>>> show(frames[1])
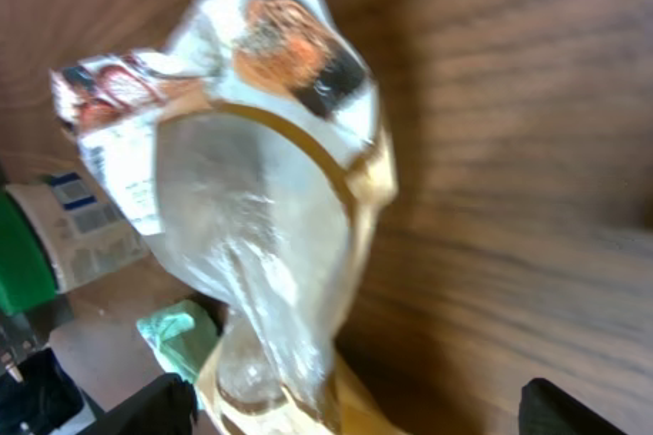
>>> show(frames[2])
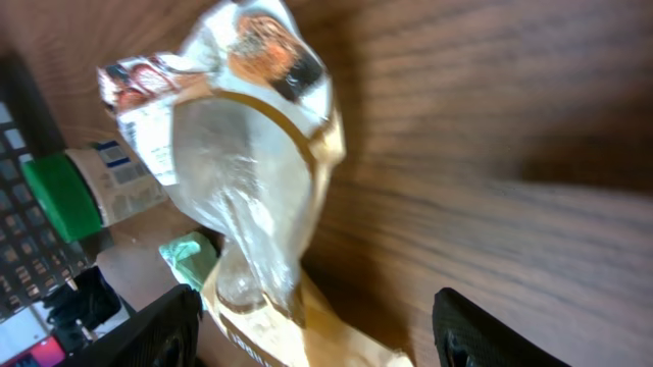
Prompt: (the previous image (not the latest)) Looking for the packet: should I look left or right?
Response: Left

